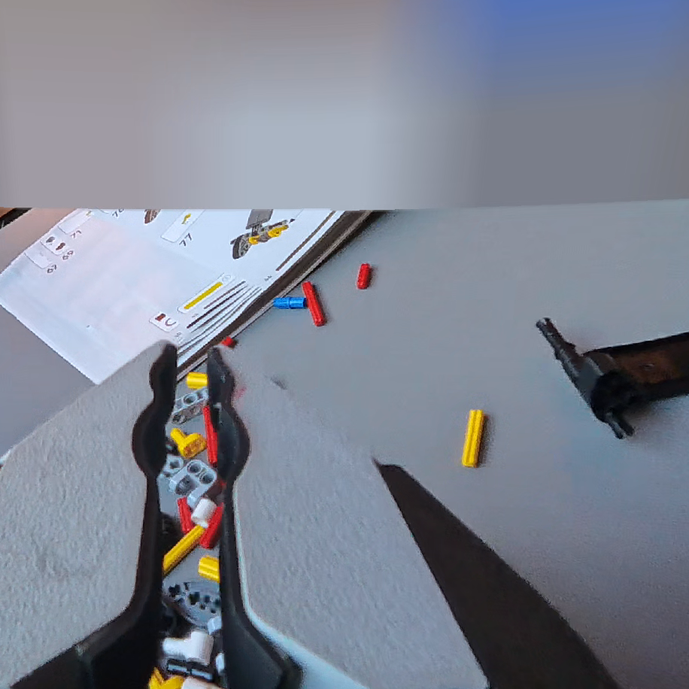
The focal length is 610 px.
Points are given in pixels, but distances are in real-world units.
range pixel (674, 404) to pixel (430, 435) = 75 mm
pixel (562, 283) vs pixel (430, 435) nearer = pixel (430, 435)
extra camera distance pixel (366, 490) compared to pixel (280, 664) = 27 mm
pixel (533, 669) depth = 70 mm
